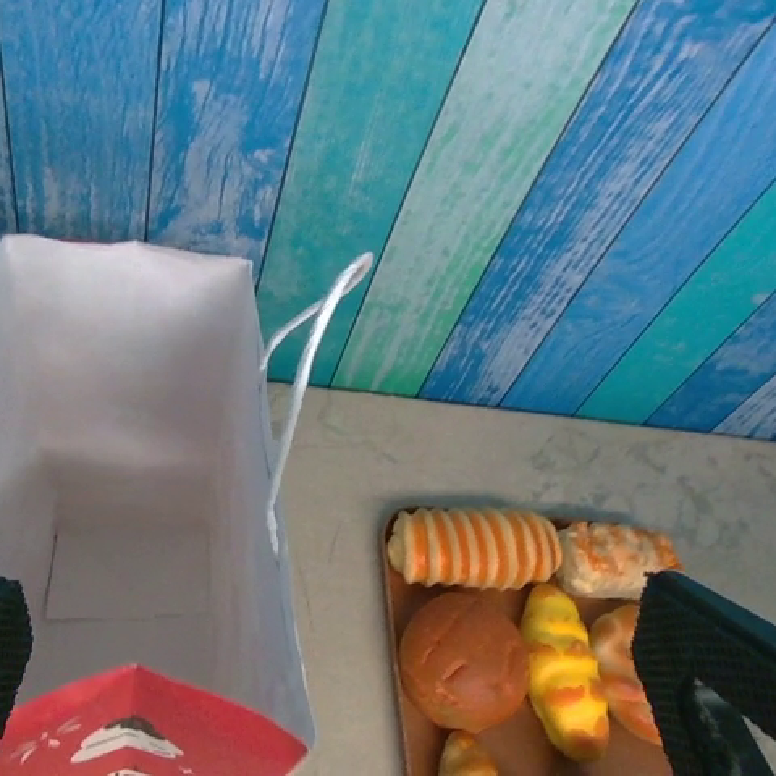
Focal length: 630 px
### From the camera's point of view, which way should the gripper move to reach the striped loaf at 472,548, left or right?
Right.

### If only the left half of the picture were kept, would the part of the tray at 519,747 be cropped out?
Yes.

